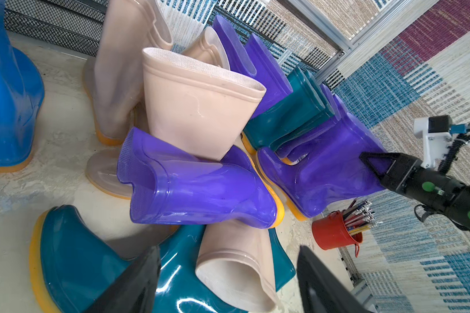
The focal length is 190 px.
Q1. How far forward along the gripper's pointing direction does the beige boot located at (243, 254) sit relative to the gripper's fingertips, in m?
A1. Around 0.126 m.

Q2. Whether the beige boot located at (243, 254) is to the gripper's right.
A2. Yes.

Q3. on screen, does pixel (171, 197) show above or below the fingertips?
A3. Above.

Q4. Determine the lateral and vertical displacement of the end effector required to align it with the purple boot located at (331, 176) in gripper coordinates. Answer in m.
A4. 0.249 m right and 0.183 m down.

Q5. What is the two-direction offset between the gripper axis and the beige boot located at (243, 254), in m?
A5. 0.021 m right and 0.176 m down.

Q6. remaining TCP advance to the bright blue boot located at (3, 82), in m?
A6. Around 0.129 m.

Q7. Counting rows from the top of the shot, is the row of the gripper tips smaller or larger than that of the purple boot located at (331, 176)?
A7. Larger.

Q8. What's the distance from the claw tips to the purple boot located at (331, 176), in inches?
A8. Around 17.7 in.

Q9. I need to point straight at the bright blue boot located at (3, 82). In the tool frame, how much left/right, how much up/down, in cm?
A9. 21.9 cm left and 5.7 cm up.

